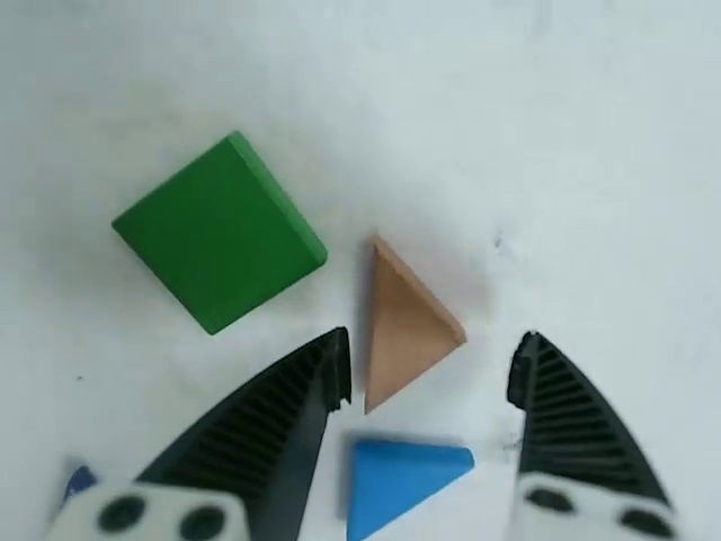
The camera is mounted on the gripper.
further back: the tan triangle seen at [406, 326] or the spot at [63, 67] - The tan triangle seen at [406, 326]
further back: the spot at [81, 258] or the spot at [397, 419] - The spot at [397, 419]
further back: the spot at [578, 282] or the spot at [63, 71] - The spot at [578, 282]
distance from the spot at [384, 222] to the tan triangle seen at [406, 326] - 2.9 centimeters
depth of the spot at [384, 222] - 13.4 centimeters
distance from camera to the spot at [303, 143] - 12.5 centimeters
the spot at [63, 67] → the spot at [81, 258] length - 4.7 centimeters
